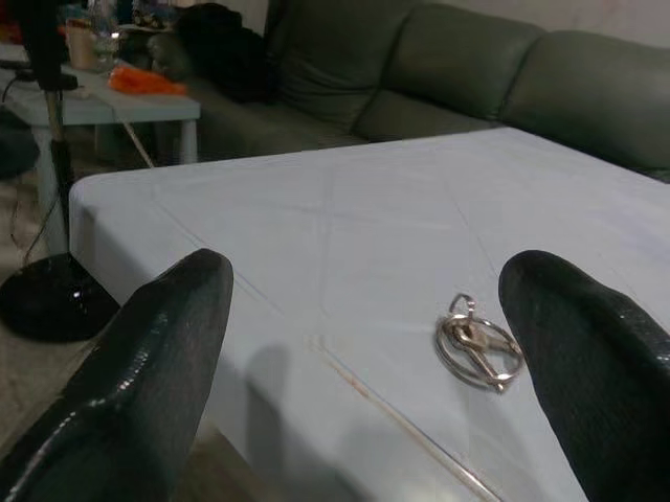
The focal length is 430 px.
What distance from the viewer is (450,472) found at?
15.1 cm

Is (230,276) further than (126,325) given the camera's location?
Yes

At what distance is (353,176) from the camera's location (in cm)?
38.6

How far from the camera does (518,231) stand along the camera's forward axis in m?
0.364

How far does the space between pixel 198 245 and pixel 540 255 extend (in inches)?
7.27

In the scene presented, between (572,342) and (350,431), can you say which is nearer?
(572,342)

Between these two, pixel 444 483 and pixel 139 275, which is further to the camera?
pixel 139 275

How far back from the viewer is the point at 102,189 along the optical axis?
0.258 metres

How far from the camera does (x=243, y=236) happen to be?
0.829ft

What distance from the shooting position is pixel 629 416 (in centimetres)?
6.2

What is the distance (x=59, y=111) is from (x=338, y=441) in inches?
43.87

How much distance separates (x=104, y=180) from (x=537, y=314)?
0.879ft

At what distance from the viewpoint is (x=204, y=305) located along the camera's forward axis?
0.082 meters

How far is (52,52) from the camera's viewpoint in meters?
0.903

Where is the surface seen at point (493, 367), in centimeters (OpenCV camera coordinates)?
(7.5, 5.6, 20.1)

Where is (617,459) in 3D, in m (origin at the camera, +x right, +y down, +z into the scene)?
(0.043, 0.032, 0.065)

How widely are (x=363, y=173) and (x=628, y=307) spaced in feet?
1.111

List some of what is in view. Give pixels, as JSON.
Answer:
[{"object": "ring", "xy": [477, 344]}]
